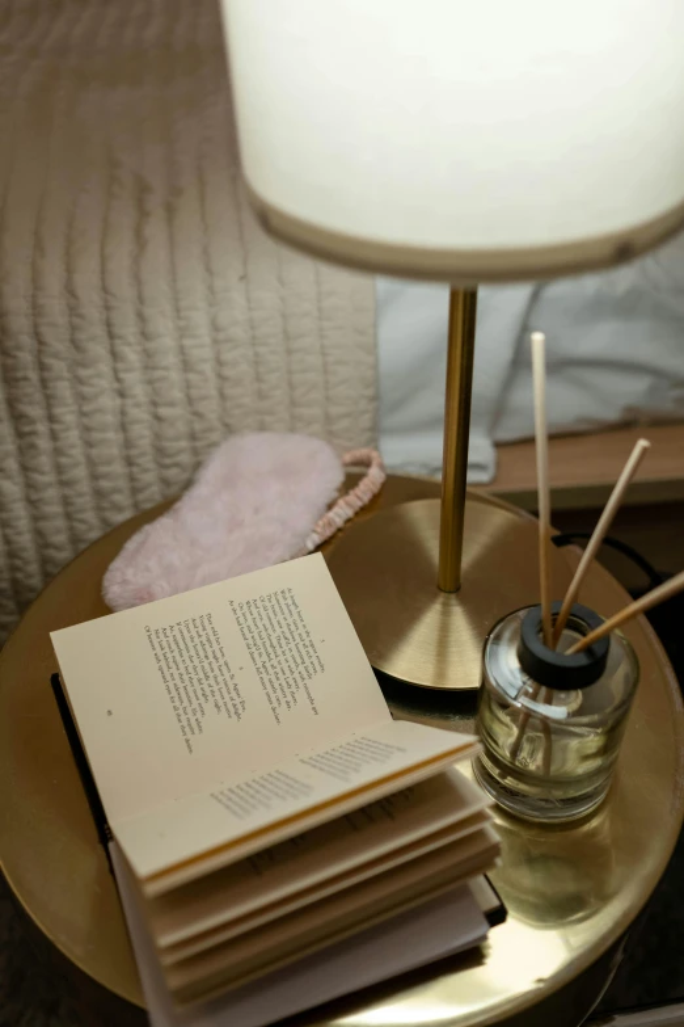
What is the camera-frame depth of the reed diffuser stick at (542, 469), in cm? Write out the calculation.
Edge pixels: (536, 331), (548, 646)
True size across the view ≈ 16.1 cm
Apparent size = sqrt((548 - 536)^2 + (646 - 331)^2) = 315 px
Focal length ≈ 940 px
Distance = focal length * true size / apparent size = 940 * 16.1 / 315 = 48.0 cm
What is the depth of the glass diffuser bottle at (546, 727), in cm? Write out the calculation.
Edge pixels: (537, 605), (537, 822)
True size across the view ≈ 12.0 cm
Apparent size = 822 - 605 = 217 px
Distance = focal length * true size / apparent size = 940 * 12.0 / 217 = 52.0 cm
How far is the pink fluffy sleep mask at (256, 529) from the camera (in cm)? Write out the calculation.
Edge pixels: (109, 565), (384, 481)
True size across the view ≈ 23.0 cm
Apparent size = sqrt((384 - 109)^2 + (565 - 481)^2) = 288 px
Distance = focal length * true size / apparent size = 940 * 23.0 / 288 = 75.1 cm
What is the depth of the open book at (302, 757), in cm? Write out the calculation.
Edge pixels: (195, 589), (308, 962)
True size across the view ≈ 20.9 cm
Apparent size = sqrt((308 - 195)^2 + (962 - 589)^2) = 390 px
Distance = focal length * true size / apparent size = 940 * 20.9 / 390 = 50.4 cm
